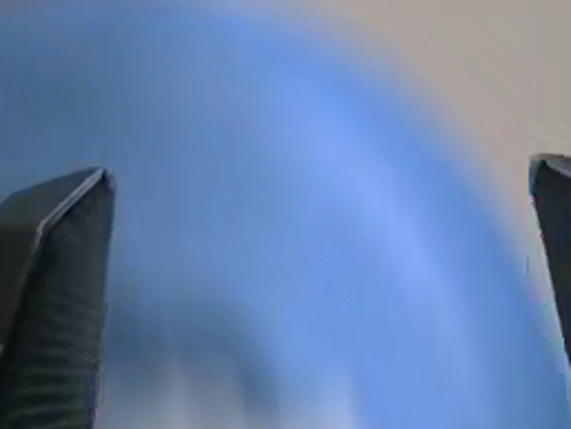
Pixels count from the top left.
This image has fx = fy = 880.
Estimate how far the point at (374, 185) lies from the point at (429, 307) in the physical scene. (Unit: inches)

1.2

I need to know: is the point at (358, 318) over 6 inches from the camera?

Yes

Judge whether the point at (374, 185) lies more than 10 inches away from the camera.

No

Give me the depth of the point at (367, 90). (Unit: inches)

8.4

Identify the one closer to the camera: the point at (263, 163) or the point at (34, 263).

point at (34, 263)

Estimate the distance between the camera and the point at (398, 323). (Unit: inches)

8.1

